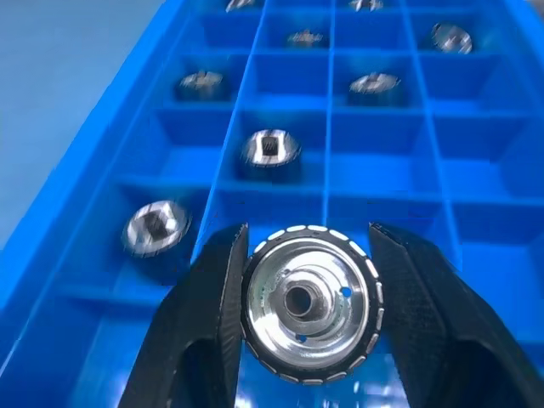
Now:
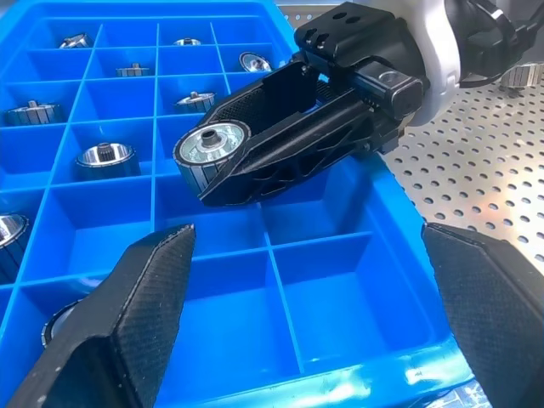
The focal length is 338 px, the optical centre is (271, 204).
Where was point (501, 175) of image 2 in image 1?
out of view
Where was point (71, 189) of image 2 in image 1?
[236, 191]
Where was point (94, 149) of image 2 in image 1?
[258, 140]
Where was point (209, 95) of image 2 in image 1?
[391, 82]
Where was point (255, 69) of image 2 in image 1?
[450, 47]
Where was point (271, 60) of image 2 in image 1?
[473, 35]
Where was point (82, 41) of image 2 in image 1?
[251, 1]
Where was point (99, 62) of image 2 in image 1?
[267, 29]
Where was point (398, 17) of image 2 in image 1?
out of view
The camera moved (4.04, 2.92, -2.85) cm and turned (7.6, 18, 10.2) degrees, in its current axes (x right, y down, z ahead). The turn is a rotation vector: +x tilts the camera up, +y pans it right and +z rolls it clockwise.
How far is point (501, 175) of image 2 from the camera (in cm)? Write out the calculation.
Match in image 1: out of view, so can't triangulate
Depth by eye ≈ 28.5 cm
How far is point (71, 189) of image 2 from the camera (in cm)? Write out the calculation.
Match in image 1: (236, 191)
Lens distortion: small
With the camera's turn undone = (236, 191) rotated by (-7.6, -18, -10.2) degrees = (123, 254)
Disparity in y = 254 - 189 = 65 px
Pixels from centre = 254 - 204 = 50 px
Depth = (focal length × move down - pixels from centre × move ahead) / disparity = (338 × 2.92 - 50 × (-2.85)) / 65 = (986.96 - (-142.5)) / 65 = 1129.46 / 65 = 17.4 cm
